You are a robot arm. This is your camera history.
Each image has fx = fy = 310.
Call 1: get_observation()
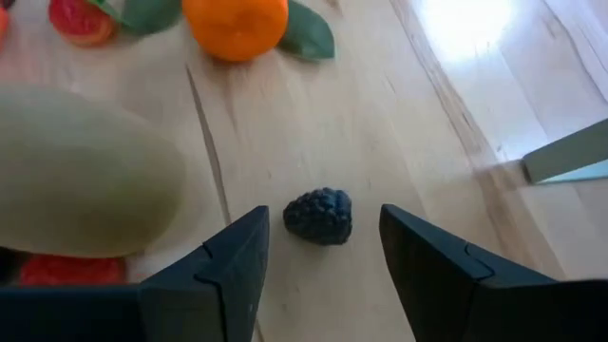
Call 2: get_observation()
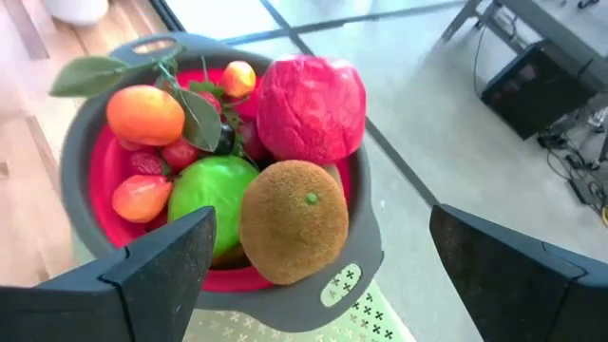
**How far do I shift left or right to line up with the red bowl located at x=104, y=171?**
13.8 centimeters left to line up with the red bowl located at x=104, y=171.

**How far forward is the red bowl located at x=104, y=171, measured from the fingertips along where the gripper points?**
Close to 8.9 centimeters.

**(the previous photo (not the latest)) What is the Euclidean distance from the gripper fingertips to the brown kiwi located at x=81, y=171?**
I'd put it at 7.8 centimeters.

